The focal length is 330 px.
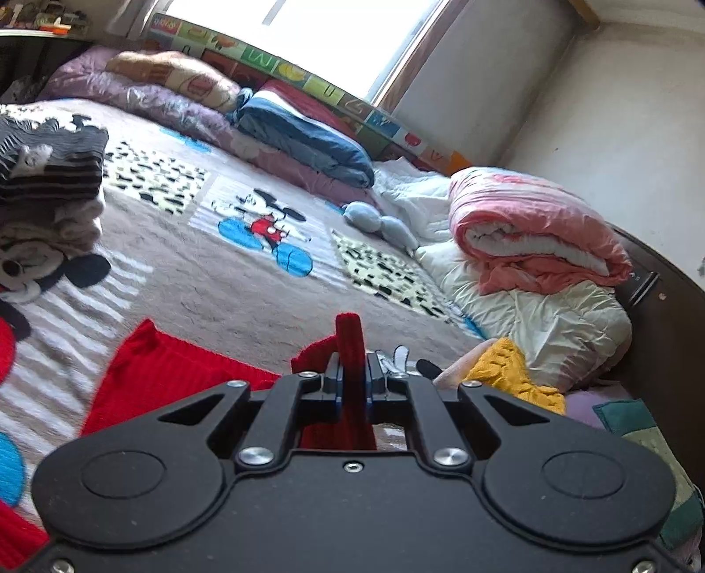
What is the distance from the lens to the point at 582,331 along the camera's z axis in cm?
69.1

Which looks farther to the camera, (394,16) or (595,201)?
(394,16)

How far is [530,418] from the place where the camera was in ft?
0.228

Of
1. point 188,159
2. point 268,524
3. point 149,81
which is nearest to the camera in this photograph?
point 268,524

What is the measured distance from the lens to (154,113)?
84.3cm

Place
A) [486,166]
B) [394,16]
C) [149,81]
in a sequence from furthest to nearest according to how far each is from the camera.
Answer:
[486,166]
[394,16]
[149,81]

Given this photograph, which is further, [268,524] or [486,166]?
[486,166]

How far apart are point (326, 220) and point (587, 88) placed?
5.672ft

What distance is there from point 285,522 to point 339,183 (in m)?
1.193

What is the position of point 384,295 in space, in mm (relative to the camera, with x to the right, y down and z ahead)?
(62, 25, 671)

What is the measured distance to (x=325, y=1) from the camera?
3.985ft

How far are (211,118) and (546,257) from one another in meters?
1.150

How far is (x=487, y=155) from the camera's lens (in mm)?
1775

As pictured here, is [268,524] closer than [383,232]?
Yes

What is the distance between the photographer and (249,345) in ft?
1.139

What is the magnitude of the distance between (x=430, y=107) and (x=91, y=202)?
66.63 inches

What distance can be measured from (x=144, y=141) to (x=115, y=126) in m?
0.131

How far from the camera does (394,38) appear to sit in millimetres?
1404

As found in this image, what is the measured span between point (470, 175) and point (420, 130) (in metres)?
0.698

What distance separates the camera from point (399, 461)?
0.064 metres

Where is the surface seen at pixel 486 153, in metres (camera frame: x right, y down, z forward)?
(0.796, -0.788, 1.765)

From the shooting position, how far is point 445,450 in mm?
64

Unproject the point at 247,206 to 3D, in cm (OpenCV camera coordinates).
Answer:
(-23.8, -17.2, 69.3)
